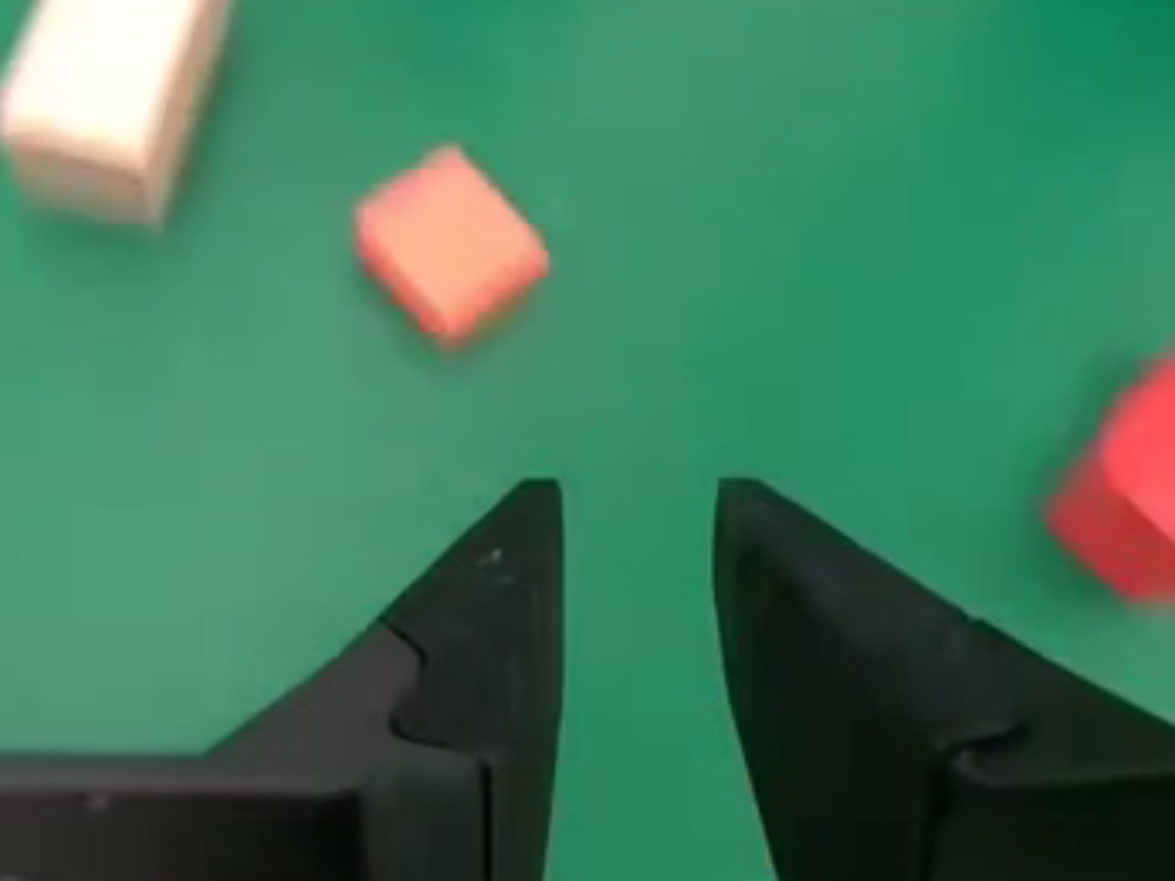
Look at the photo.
> quick one: does the salmon-pink block at (x=448, y=245) move right or left to get to the cream block at (x=116, y=45)?
left
> Direction in the image for moving the cream block at (x=116, y=45) to the salmon-pink block at (x=448, y=245)? Answer up or down.
down
> Compared with 3.7 inches, is the salmon-pink block at (x=448, y=245) wider? Yes or no?
no
